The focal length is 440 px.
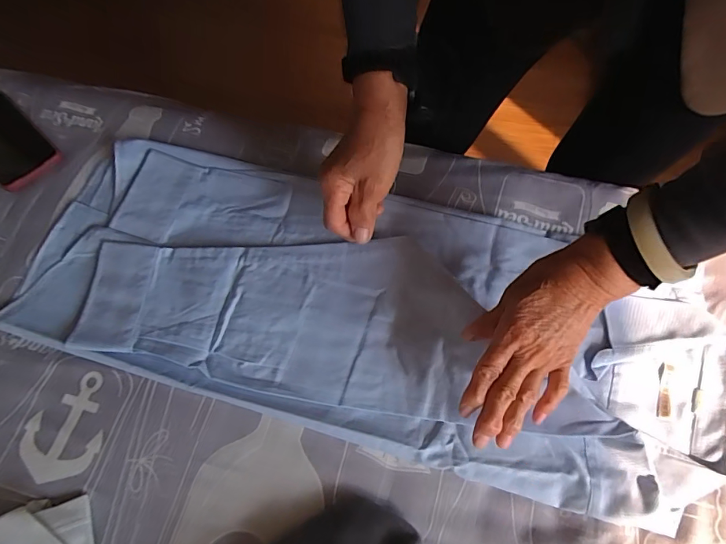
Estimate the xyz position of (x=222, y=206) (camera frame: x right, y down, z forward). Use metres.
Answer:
(-0.169, -0.079, 0.550)

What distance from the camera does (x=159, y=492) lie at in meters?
0.421

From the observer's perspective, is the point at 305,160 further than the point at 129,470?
Yes

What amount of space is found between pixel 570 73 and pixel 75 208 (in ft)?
3.846

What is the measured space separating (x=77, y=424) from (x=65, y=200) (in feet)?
0.895

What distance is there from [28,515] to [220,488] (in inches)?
6.42

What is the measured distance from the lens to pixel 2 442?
1.462 ft

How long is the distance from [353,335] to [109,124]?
446 mm

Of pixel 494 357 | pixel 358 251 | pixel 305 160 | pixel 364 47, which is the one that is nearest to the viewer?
pixel 494 357

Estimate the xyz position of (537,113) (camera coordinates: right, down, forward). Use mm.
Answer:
(465, -418, 1149)

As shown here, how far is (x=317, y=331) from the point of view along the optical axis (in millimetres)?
465

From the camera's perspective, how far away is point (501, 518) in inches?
15.37

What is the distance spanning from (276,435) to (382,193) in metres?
0.262

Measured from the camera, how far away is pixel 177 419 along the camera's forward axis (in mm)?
450

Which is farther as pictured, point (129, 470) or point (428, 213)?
point (428, 213)

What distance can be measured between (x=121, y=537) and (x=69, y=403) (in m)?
0.146

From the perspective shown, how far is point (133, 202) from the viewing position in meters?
0.547

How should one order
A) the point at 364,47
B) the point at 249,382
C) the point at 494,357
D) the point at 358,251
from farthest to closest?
the point at 358,251
the point at 249,382
the point at 364,47
the point at 494,357

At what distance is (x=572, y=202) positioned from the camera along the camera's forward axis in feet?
1.685

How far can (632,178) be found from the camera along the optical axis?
54.9 centimetres

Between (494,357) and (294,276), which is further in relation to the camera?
(294,276)

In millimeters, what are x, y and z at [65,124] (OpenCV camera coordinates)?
(-393, -194, 618)

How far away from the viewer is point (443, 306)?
1.493 feet
